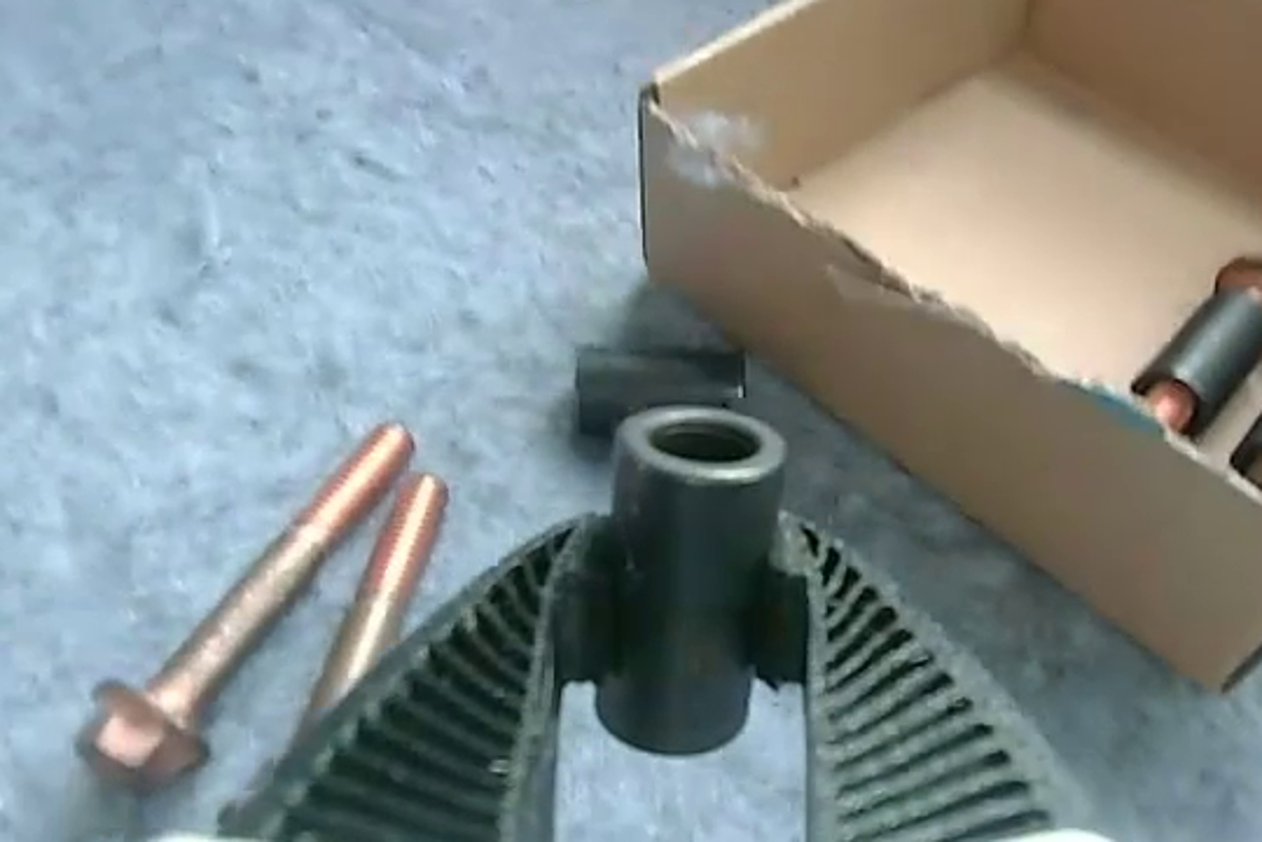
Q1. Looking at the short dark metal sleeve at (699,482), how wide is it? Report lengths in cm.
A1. Best guess: 1.6 centimeters.

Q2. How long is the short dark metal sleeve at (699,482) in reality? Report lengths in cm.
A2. My estimate is 3.8 centimeters.

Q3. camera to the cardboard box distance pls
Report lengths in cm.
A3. Maybe 28.4 centimeters.

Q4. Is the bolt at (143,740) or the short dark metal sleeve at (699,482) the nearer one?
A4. I'd say the short dark metal sleeve.

